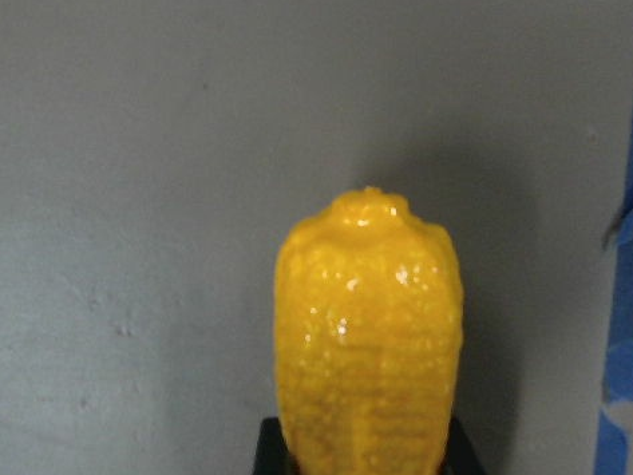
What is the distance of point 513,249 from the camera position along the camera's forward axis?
17.1 cm

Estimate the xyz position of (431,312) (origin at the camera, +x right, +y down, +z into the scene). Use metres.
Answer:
(0.024, 0.016, 0.130)

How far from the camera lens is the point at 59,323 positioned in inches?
7.01

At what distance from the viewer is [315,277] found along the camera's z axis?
0.427 ft

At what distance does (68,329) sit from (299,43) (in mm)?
104

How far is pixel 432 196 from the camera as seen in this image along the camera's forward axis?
0.552ft

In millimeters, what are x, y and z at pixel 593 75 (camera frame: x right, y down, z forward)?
(73, -43, 161)

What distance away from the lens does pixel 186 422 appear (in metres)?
0.183

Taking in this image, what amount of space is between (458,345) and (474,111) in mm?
64

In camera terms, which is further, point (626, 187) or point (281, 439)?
point (626, 187)

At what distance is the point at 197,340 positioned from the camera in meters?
0.178

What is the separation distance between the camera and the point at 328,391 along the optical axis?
13.1 centimetres

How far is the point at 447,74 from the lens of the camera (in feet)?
0.531

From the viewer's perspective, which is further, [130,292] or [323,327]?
[130,292]

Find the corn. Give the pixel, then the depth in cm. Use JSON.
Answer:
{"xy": [367, 337], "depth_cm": 12.8}

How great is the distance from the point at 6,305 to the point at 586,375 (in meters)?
0.168

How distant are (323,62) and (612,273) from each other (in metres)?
0.099

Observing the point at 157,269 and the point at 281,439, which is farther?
the point at 157,269
